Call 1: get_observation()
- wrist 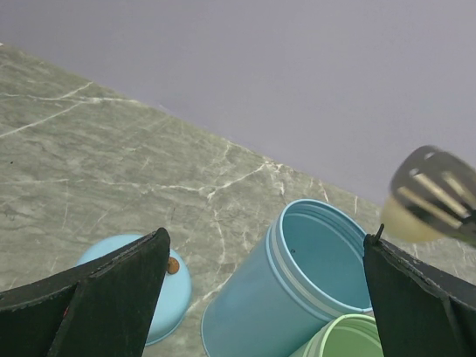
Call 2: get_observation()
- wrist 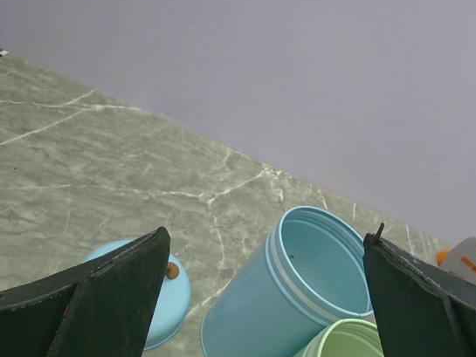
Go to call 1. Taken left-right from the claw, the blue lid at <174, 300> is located 92 mm left.
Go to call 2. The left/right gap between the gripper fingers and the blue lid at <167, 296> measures 100 mm left.
